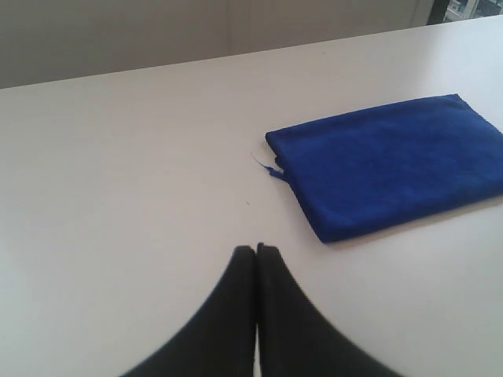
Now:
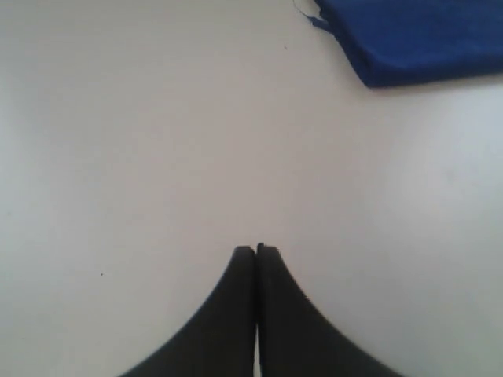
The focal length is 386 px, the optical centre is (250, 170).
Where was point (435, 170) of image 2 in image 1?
[386, 332]
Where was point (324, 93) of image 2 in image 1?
[286, 251]
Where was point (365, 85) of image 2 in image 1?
[320, 240]
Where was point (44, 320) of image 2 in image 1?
out of view
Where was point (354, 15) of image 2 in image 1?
[304, 165]
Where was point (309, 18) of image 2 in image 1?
[266, 168]
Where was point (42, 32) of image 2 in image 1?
[24, 210]
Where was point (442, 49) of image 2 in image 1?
[381, 198]
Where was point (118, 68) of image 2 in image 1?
[99, 246]
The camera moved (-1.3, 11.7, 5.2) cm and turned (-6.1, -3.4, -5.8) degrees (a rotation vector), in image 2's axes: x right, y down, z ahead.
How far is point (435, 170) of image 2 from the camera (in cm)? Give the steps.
Match in image 1: (386, 332)
Lens distortion: small
Without the rotation = (386, 332) rotated by (6.1, 3.4, 5.8) degrees = (391, 302)
Shift in y = 302 - 170 = 132 px
Pixels from centre = 302 - 170 = 132 px
Depth = (focal length × move down - pixels from centre × move ahead) / shift = (386 × 11.7 - 132 × 5.2) / 132 = (4516.2 - 686.4) / 132 = 3829.8 / 132 = 29.0 cm
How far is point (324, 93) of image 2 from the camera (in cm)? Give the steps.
Match in image 1: (286, 251)
Lens distortion: small
Without the rotation = (286, 251) rotated by (6.1, 3.4, 5.8) degrees = (302, 214)
Shift in y = 214 - 93 = 121 px
Pixels from centre = 214 - 170 = 44 px
Depth = (focal length × move down - pixels from centre × move ahead) / shift = (386 × 11.7 - 44 × 5.2) / 121 = (4516.2 - 228.8) / 121 = 4287.4 / 121 = 35.4 cm
